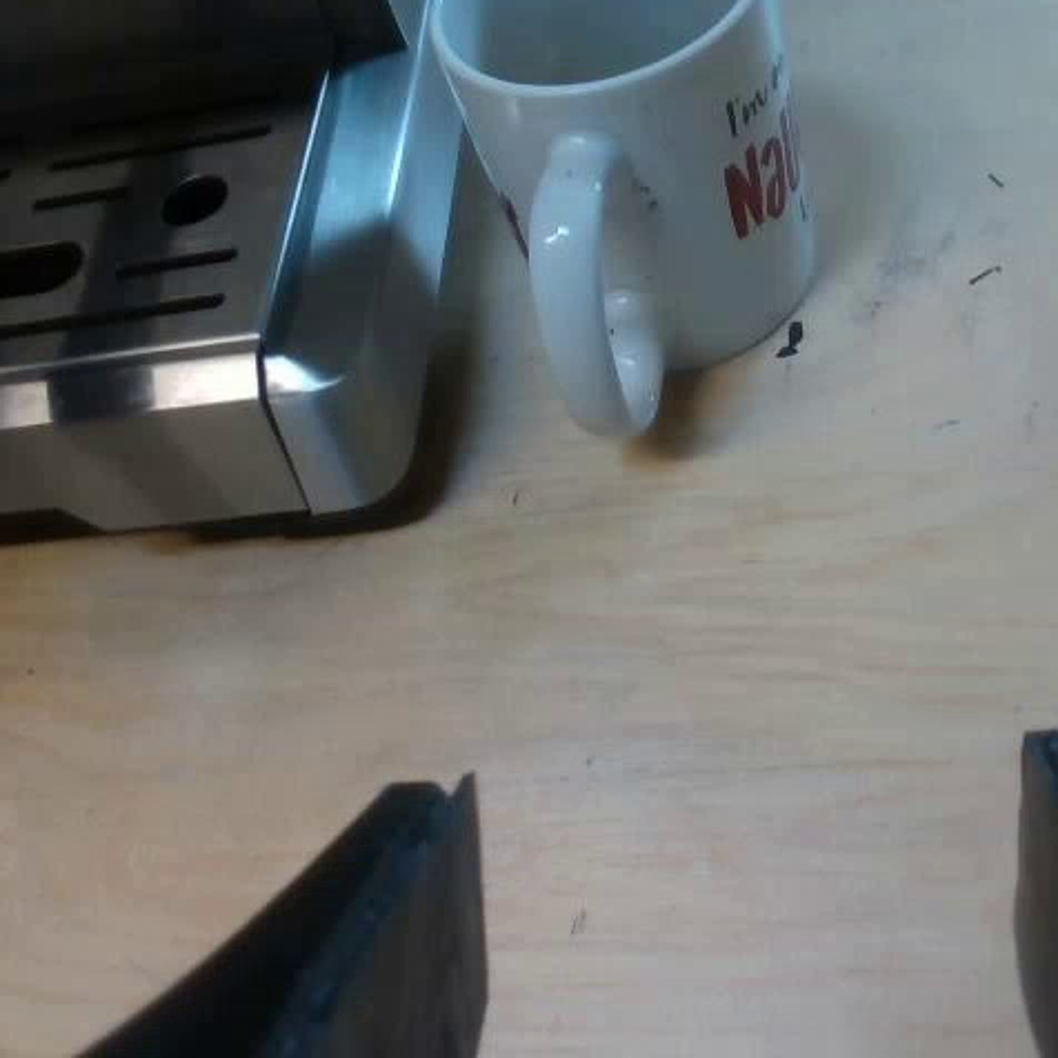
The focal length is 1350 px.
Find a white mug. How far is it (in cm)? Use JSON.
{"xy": [627, 147], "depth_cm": 30.8}
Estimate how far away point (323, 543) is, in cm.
36.4
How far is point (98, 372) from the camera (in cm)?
33.1
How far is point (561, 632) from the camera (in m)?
0.34
